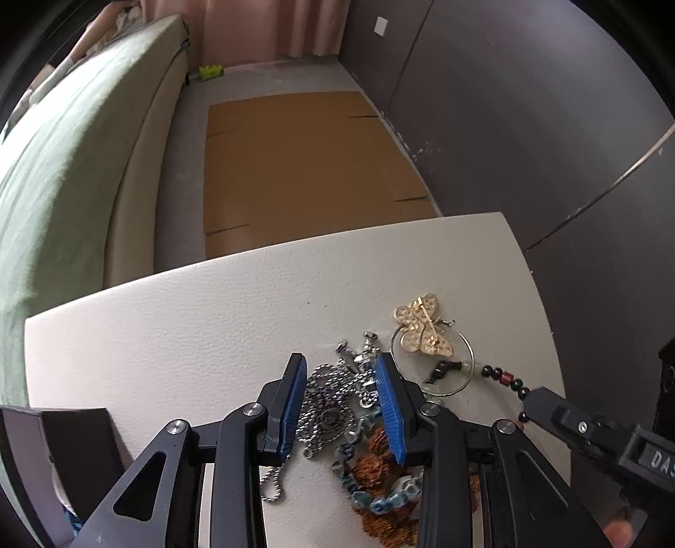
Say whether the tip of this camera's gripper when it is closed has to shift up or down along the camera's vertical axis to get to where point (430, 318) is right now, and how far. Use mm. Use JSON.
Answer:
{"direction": "up", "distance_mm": 20}

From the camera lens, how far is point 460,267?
159 mm

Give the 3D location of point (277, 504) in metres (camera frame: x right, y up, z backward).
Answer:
(-0.033, -0.112, -0.101)

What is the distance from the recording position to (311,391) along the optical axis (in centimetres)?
12.1

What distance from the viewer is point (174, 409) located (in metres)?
0.108

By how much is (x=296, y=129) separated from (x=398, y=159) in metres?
0.362

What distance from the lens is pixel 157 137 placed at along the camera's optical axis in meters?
0.475

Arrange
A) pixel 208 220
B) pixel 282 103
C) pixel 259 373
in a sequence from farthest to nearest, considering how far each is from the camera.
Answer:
pixel 282 103, pixel 208 220, pixel 259 373

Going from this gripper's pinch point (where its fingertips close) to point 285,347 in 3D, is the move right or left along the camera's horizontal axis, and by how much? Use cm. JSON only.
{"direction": "left", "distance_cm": 2.7}

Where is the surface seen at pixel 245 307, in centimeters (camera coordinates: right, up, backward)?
(-5.0, -0.7, -13.1)

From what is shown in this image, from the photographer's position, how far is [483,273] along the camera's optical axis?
16.1 centimetres

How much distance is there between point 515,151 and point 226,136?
33.53 inches

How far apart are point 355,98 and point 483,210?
0.743 metres

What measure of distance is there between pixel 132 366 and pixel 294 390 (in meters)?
0.103

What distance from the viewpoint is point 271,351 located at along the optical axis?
12.7 cm

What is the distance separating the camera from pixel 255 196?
0.644 meters

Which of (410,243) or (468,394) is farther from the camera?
(410,243)

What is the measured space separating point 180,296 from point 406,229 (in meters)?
0.144

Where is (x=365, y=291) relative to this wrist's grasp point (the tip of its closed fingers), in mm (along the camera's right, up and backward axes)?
(15, 36, -14)

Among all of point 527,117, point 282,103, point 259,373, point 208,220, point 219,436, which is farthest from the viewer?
point 282,103

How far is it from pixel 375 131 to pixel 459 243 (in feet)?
2.779

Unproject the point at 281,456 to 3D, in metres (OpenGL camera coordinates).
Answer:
(-0.017, -0.047, -0.063)

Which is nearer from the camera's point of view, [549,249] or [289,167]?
[549,249]

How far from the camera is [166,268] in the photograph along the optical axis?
54.1cm

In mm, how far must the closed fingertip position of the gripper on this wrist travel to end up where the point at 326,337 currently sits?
14

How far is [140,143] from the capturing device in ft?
1.209
